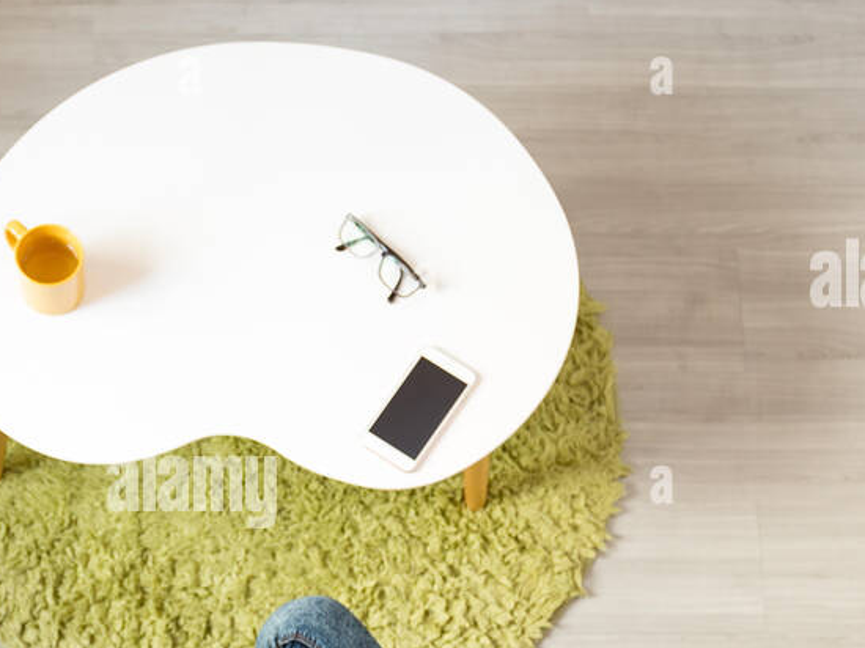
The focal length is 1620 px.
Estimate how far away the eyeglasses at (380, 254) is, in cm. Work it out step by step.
Edges: (346, 216), (422, 292)
True span parallel to the image plane ≈ 14.9 cm
Span in pixels = √((422 - 346)² + (292 - 216)²) = 107 px
Distance from the camera = focal length × true span / span in pixels = 1620 × 14.9 / 107 = 225.6 cm
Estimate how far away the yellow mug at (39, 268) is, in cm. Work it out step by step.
Edges: (46, 224), (46, 315)
True span parallel to the image plane ≈ 12.5 cm
Span in pixels = 315 - 224 = 91 px
Distance from the camera = focal length × true span / span in pixels = 1620 × 12.5 / 91 = 222.5 cm
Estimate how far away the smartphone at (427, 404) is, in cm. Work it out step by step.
Edges: (452, 361), (386, 459)
True span parallel to the image plane ≈ 16.1 cm
Span in pixels = √((452 - 386)² + (459 - 361)²) = 118 px
Distance from the camera = focal length × true span / span in pixels = 1620 × 16.1 / 118 = 221.0 cm
